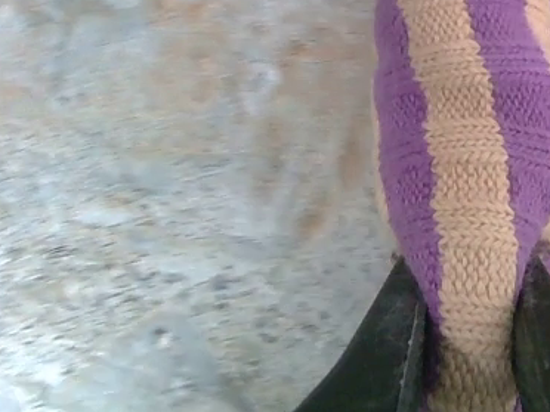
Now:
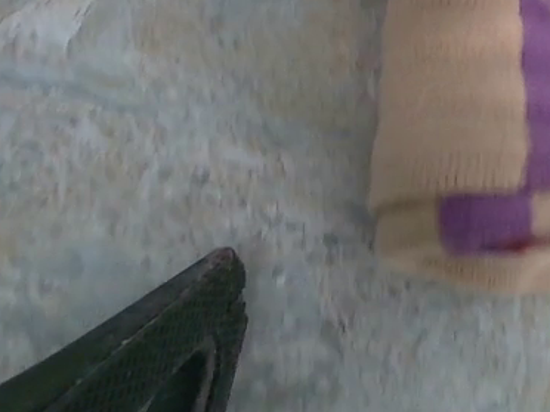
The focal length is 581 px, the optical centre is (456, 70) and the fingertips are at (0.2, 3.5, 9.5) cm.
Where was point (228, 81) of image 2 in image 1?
[76, 139]
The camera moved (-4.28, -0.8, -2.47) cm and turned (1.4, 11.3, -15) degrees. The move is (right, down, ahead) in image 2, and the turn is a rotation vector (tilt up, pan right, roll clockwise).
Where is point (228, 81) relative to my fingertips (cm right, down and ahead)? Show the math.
Match in image 1: (76, 139)
Lens distortion: small
Without the rotation = (76, 139) rotated by (-1.4, -11.3, 15) degrees = (-123, 31)
Disparity in x = -123 - 228 = -351 px
Pixels from centre = -123 - 456 = -579 px
Depth = (focal length * move right - pixels from centre * move ahead) / disparity = (581 * (-4.28) - (-579) * (-2.47)) / (-351) = (-2486.68 - 1430.13) / (-351) = -3916.81 / (-351) = 11.2 cm
Right of the camera = (x - centre x) * depth / focal length = (228 - 456) * 11.2 / 581 = -4.4 cm
Down from the camera = (y - centre y) * depth / focal length = (81 - 70) * 11.2 / 581 = 0.2 cm
Offset = (right, down, depth) - fingertips = (-4.4, 0.2, 11.2) - (0.2, 3.5, 9.5) = (-4.6, -3.3, 1.7) cm
Between the fingers? no
